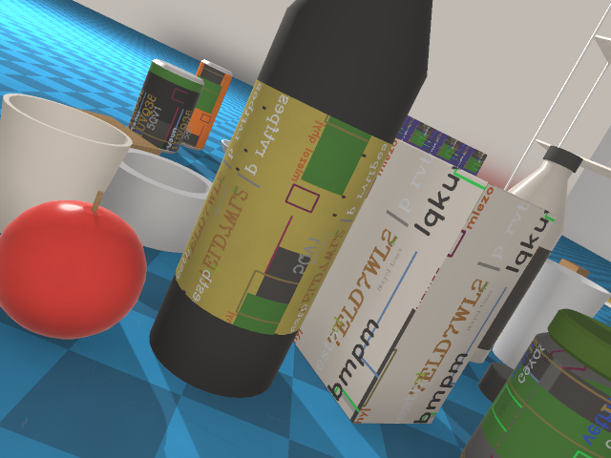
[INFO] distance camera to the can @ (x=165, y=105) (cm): 67.4
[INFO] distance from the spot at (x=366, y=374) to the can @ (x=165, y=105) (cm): 50.5
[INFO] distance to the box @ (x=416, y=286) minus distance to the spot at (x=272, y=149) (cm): 4.5
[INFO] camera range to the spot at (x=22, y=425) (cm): 19.2
